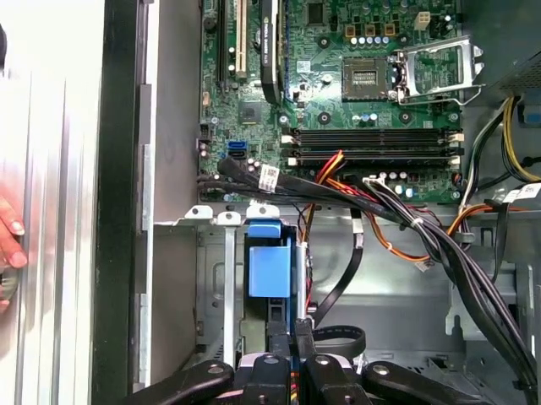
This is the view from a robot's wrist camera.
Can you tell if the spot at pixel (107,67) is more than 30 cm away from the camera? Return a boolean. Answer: False
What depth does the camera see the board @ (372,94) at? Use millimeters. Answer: Approx. 314 mm
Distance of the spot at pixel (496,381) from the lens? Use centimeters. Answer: Approx. 25.7 cm
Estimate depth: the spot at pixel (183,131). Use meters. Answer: Approx. 0.287 m
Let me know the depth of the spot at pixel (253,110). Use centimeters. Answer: Approx. 32.3 cm
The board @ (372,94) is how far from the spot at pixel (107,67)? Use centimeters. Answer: Approx. 23.2 cm
